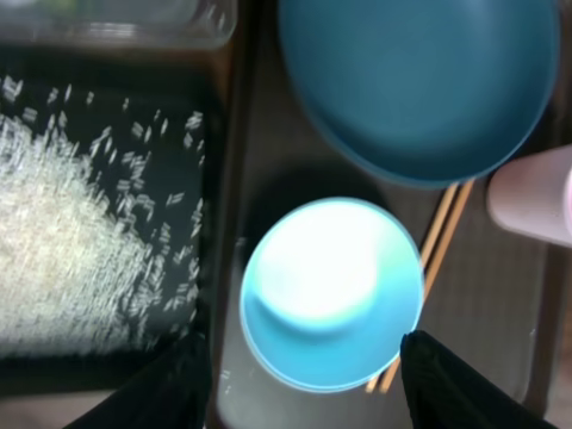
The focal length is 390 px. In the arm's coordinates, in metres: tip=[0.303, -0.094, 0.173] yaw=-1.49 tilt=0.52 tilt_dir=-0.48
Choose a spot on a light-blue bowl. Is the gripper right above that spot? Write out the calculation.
Light-blue bowl: at (330, 298)
Going straight down, the gripper lands at: (227, 257)
Error right in the image ≈ 0.076 m
Error up in the image ≈ -0.033 m
Image right, in the arm's axes = (cos(yaw), sin(yaw)) = (cos(-1.49), sin(-1.49)) = (0.081, -0.997)
Image up, in the arm's axes = (-sin(yaw), cos(yaw)) = (0.997, 0.081)
Move = error right × image right + error up × image up = 0.076 × (0.081, -0.997) + (-0.033) × (0.997, 0.081) = (-0.027, -0.078) m
Goal = tip + move = (0.303, -0.094) + (-0.027, -0.078) = (0.276, -0.172) m
Distance to move = √((-0.027)² + (-0.078)²) = 0.083 m
Lined up (within 0.02 m)? 0.083 ≥ 0.02, so no
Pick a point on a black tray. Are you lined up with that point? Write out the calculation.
Black tray: at (172, 87)
Going straight down, the gripper lands at: (227, 257)
Error right in the image ≈ -0.036 m
Error up in the image ≈ 0.112 m
Image right, in the arm's axes = (cos(yaw), sin(yaw)) = (cos(-1.49), sin(-1.49)) = (0.081, -0.997)
Image up, in the arm's axes = (-sin(yaw), cos(yaw)) = (0.997, 0.081)
Move = error right × image right + error up × image up = -0.036 × (0.081, -0.997) + 0.112 × (0.997, 0.081) = (0.109, 0.045) m
Goal = tip + move = (0.303, -0.094) + (0.109, 0.045) = (0.412, -0.049) m
Distance to move = √(0.109² + 0.045²) = 0.118 m
Lined up (within 0.02 m)? 0.118 ≥ 0.02, so no
